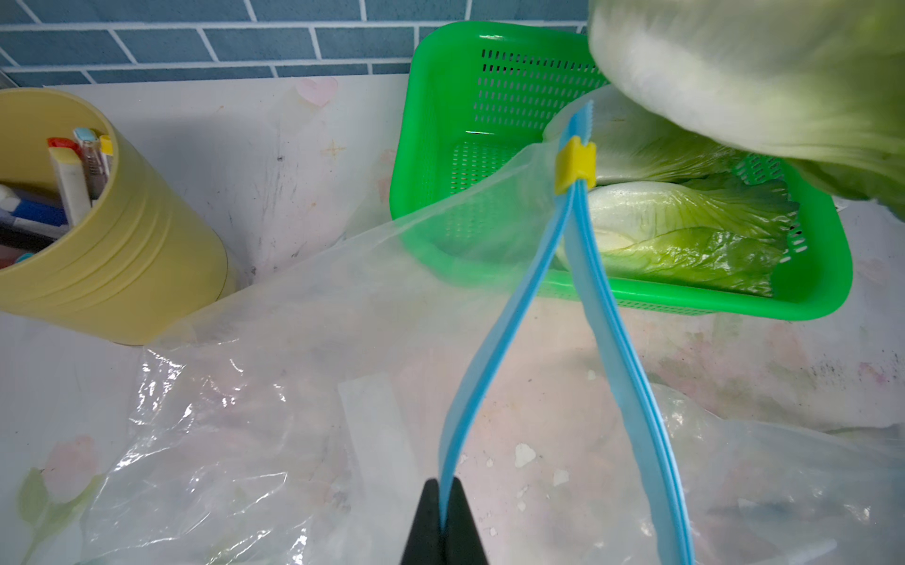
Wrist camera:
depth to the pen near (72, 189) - 18.2 cm.
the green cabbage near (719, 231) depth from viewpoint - 24.6 cm.
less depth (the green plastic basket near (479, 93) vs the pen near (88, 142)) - The pen.
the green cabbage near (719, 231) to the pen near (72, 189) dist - 43.3 cm.
